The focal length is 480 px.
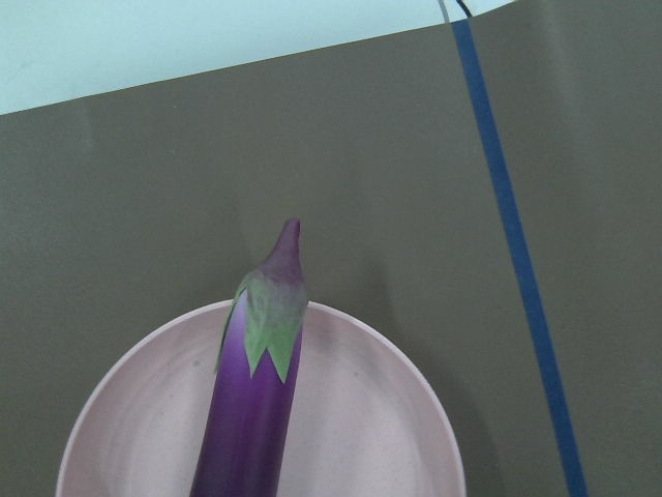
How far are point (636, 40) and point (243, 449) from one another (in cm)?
31.6

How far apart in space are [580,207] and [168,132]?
0.802 feet

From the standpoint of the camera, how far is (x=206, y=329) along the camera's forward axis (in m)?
0.252

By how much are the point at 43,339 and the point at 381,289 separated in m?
0.192

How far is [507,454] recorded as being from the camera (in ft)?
0.851

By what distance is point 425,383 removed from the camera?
0.238 meters

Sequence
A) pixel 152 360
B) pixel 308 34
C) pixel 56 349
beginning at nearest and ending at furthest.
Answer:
1. pixel 152 360
2. pixel 56 349
3. pixel 308 34

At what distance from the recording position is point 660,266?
0.890 feet

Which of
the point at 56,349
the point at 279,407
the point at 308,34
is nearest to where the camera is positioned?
the point at 279,407

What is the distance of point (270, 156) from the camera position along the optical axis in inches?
11.08

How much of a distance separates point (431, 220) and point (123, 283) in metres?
0.180

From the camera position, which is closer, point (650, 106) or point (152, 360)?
point (152, 360)

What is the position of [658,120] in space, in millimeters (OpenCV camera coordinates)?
(193, -77, 281)

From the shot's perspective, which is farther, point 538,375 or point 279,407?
point 538,375

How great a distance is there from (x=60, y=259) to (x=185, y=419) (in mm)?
117

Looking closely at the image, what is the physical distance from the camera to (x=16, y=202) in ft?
0.918

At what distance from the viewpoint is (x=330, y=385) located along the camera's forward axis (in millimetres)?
261

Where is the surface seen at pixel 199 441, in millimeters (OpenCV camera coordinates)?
(-71, 103, 258)

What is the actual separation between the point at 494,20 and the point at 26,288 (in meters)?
0.318

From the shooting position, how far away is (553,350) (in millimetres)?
266

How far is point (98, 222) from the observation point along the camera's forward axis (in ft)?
0.912

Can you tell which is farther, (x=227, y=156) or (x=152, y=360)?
(x=227, y=156)

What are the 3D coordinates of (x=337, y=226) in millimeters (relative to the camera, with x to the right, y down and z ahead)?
(4, -14, 276)
